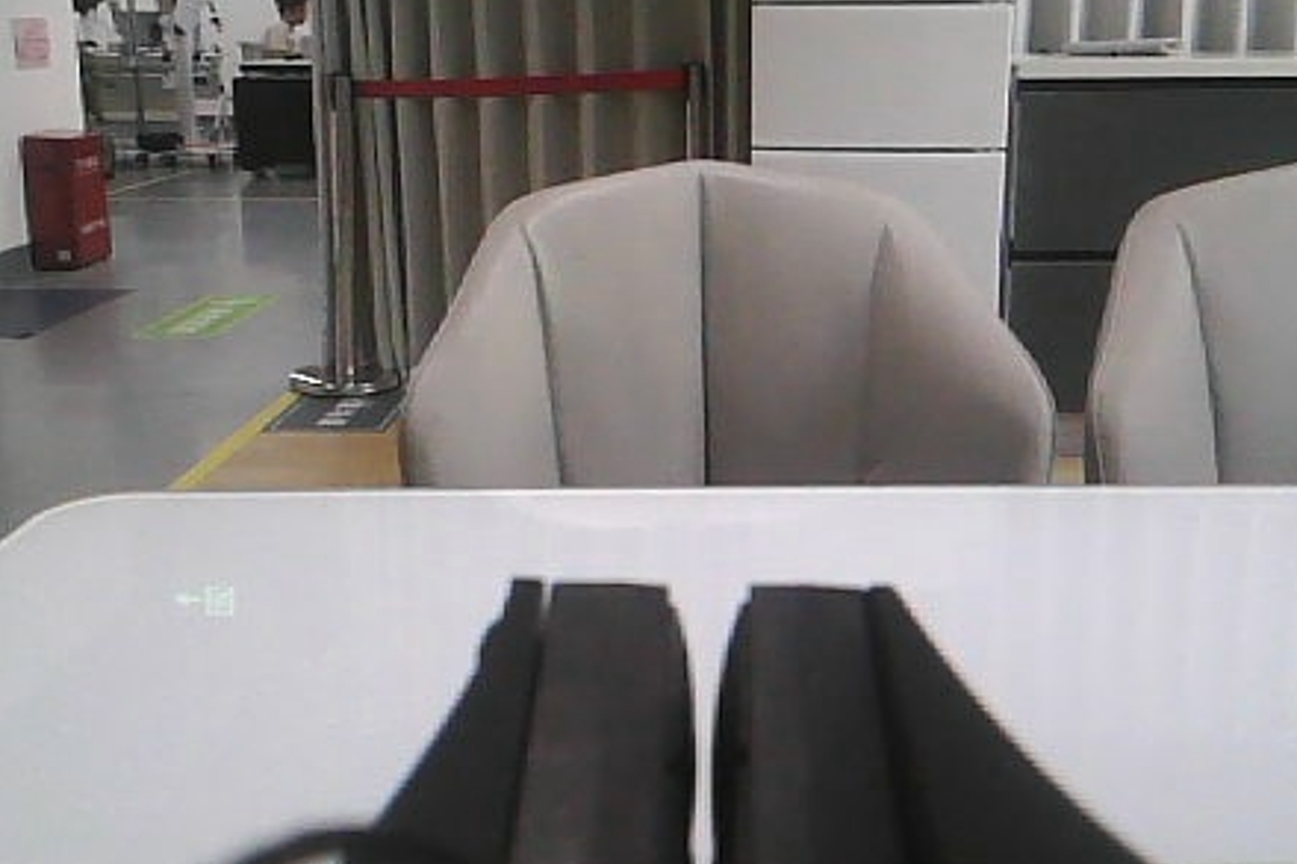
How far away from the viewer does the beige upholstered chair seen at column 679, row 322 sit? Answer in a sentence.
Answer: In this image, the depth of the beige upholstered chair seen at column 679, row 322 is roughly 120.4 cm.
